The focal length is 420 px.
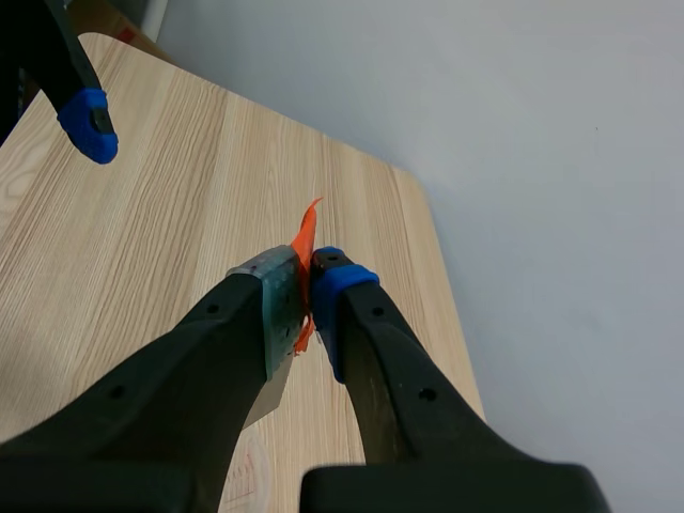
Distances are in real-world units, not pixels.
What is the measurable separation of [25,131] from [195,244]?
0.671ft

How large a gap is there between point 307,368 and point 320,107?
0.558 m

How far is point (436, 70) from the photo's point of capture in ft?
2.302

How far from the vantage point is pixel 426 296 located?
0.628m

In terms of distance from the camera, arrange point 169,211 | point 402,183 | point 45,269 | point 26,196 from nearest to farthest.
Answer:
1. point 45,269
2. point 26,196
3. point 169,211
4. point 402,183

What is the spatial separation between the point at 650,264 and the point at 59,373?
32.77 inches

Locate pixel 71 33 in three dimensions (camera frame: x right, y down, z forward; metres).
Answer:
(-0.116, -0.092, 0.172)

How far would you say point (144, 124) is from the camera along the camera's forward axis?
0.523 meters

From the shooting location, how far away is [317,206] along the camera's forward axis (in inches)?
24.06

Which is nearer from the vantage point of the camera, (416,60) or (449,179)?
(416,60)

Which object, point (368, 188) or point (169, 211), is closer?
point (169, 211)

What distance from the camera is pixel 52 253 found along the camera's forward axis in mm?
375

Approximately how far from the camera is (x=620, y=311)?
757 mm

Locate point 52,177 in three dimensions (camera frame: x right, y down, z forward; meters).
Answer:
(-0.298, -0.077, 0.416)

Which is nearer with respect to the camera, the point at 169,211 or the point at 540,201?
the point at 169,211

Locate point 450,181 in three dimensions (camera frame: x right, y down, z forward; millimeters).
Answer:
(191, -137, 787)

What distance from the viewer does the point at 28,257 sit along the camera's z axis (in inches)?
14.24

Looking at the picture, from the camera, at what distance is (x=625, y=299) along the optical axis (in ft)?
2.442

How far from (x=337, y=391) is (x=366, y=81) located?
56.1 centimetres

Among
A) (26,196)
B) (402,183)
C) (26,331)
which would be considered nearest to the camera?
(26,331)

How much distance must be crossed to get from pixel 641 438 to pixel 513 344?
0.324 metres

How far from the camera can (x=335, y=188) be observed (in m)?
0.659

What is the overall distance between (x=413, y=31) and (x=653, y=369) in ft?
2.484
